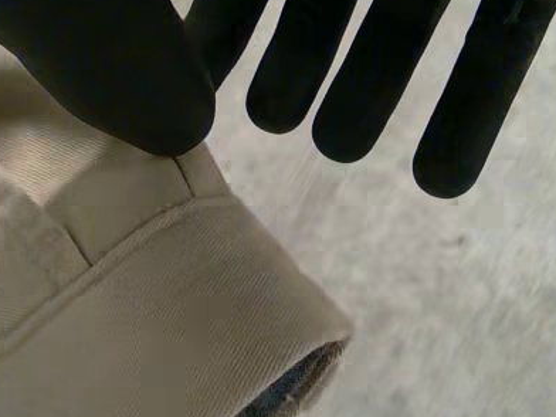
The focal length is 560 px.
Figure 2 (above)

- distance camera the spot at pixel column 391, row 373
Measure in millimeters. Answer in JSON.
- {"result_mm": 574}
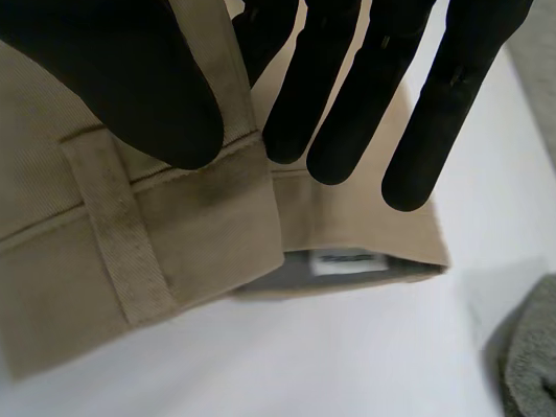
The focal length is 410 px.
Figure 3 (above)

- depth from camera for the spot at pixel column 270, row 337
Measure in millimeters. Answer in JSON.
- {"result_mm": 213}
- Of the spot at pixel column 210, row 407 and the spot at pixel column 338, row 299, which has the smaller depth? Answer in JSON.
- {"result": "spot at pixel column 210, row 407"}
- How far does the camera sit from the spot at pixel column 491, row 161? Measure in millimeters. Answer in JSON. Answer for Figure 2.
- {"result_mm": 605}
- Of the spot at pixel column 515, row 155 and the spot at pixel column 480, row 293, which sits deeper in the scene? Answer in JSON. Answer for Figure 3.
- {"result": "spot at pixel column 515, row 155"}
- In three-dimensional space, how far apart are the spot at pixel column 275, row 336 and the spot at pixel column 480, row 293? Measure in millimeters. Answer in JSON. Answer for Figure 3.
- {"result_mm": 221}
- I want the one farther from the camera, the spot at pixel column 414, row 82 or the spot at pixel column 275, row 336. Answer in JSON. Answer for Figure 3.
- {"result": "spot at pixel column 414, row 82"}
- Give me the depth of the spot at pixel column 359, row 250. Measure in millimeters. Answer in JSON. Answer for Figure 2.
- {"result_mm": 615}
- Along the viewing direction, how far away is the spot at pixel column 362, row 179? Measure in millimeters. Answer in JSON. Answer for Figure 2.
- {"result_mm": 636}
